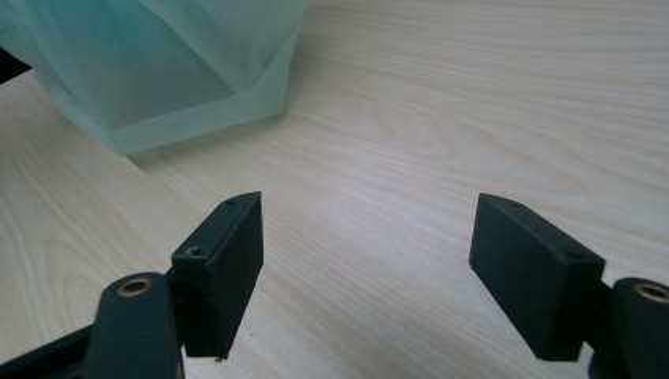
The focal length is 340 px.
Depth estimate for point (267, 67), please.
Roughly 22.5 cm from the viewpoint.

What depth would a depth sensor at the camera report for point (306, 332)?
It's about 13.1 cm away.

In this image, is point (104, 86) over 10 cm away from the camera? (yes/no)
yes

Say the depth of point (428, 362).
Roughly 11.5 cm.

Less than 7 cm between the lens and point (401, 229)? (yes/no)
no

